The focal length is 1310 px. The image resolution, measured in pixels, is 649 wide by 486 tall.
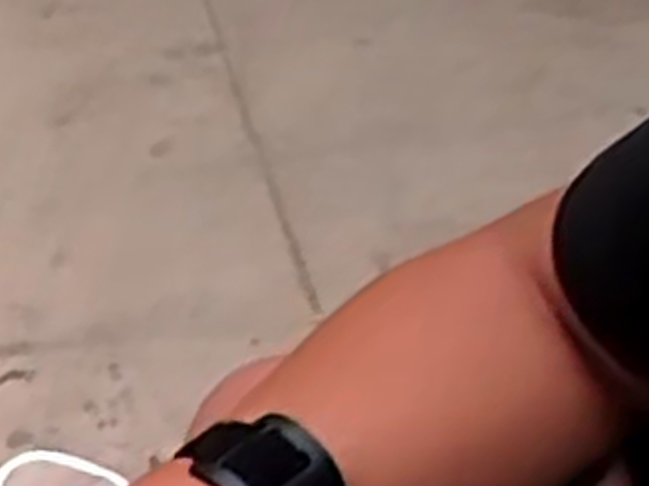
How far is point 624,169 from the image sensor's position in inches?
17.56

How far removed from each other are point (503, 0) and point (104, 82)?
454 millimetres

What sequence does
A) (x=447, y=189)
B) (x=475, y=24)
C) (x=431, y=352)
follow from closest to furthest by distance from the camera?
(x=431, y=352) → (x=447, y=189) → (x=475, y=24)

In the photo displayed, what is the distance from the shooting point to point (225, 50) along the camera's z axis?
1400 millimetres

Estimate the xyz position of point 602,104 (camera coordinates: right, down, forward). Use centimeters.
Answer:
(27.7, -13.9, 131.2)

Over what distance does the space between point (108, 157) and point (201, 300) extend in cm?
20.4

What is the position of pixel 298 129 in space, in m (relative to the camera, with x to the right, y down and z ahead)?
(-0.026, -0.116, 1.338)

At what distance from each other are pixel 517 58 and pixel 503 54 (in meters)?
0.017

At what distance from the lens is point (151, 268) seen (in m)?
1.214

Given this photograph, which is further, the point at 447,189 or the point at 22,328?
the point at 447,189

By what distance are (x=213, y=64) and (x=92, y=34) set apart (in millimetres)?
141

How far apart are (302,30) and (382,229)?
0.292 meters

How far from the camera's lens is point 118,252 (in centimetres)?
121.9

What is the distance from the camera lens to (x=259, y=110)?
4.442 feet

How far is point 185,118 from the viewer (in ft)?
4.380

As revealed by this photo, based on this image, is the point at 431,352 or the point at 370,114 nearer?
the point at 431,352

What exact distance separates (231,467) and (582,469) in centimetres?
13.4

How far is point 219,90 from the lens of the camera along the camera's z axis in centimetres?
136.6

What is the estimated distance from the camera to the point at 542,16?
143.5 centimetres

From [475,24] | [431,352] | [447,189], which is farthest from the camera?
[475,24]

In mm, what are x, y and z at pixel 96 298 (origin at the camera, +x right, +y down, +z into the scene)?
(-207, 51, 1183)

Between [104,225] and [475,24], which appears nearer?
[104,225]

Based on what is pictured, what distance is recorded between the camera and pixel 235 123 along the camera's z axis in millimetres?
1340
